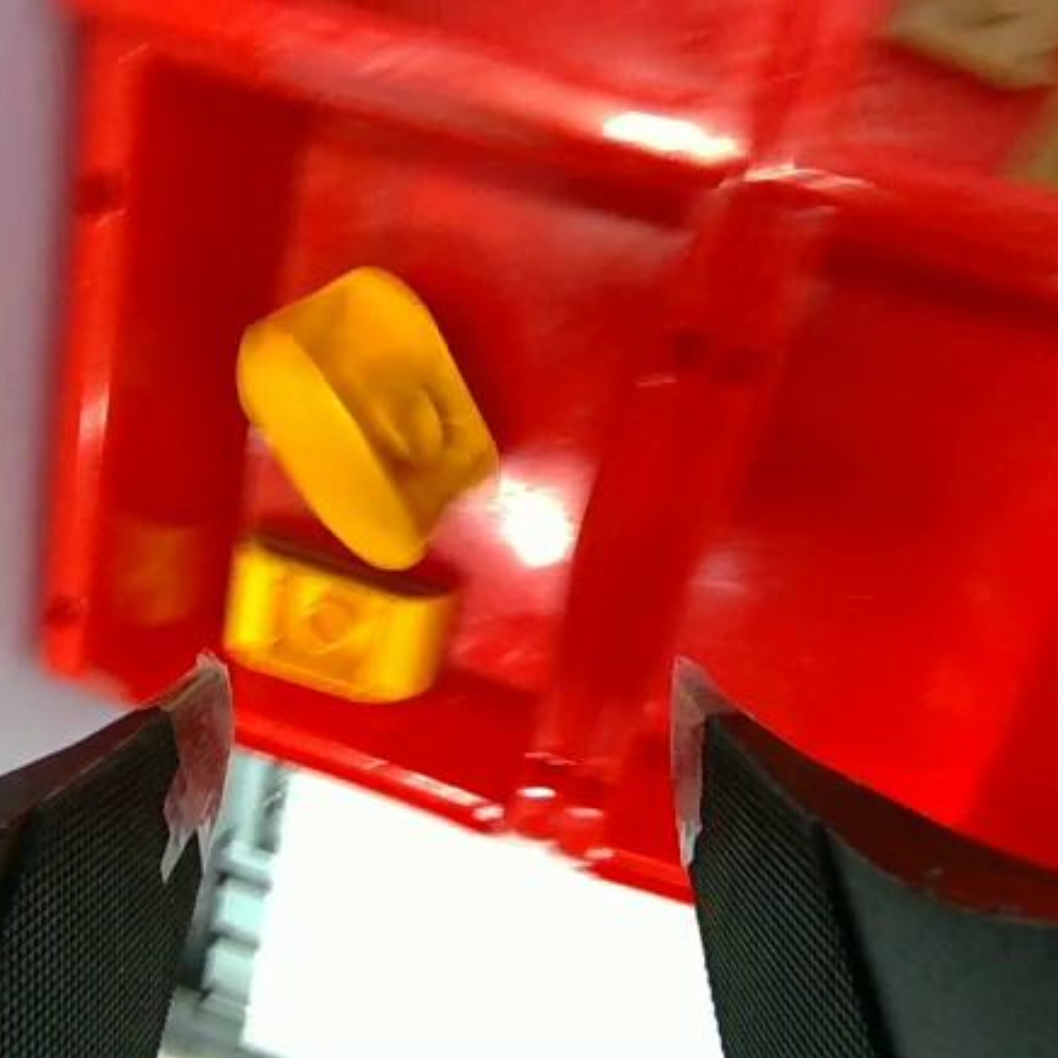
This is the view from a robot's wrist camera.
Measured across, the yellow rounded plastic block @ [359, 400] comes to 4.7 centimetres.
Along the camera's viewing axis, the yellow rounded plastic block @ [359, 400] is 20.9 centimetres out.
